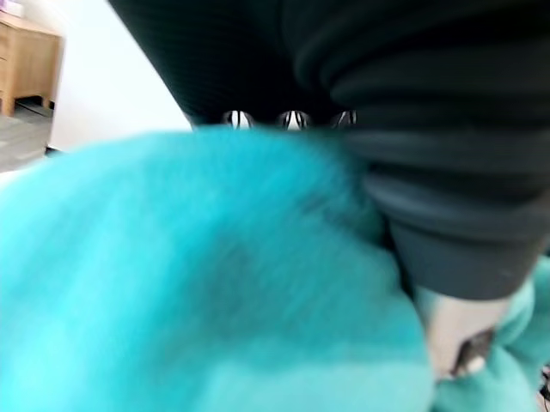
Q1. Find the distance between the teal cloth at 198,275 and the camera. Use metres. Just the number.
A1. 0.061

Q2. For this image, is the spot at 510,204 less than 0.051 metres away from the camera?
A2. nope

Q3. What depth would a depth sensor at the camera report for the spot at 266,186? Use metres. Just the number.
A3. 0.065

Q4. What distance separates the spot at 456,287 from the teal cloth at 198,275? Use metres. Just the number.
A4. 0.069

